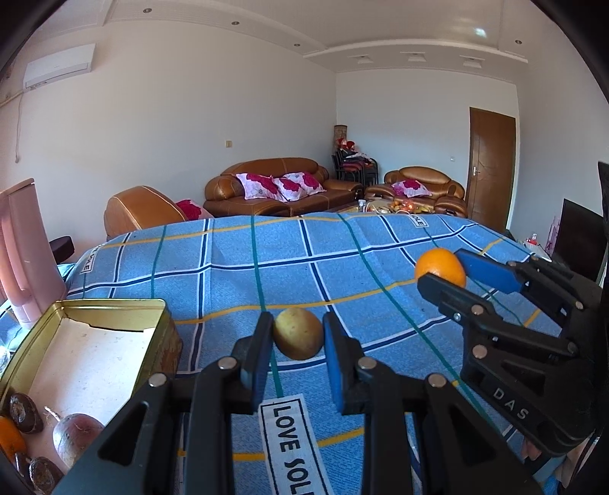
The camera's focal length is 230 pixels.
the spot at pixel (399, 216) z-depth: 40.6 cm
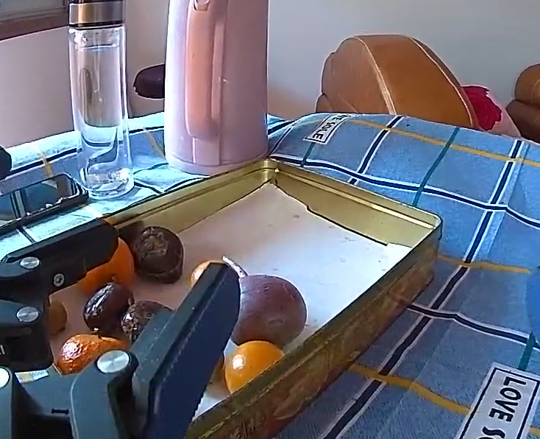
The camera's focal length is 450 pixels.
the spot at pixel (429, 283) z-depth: 34.4 cm
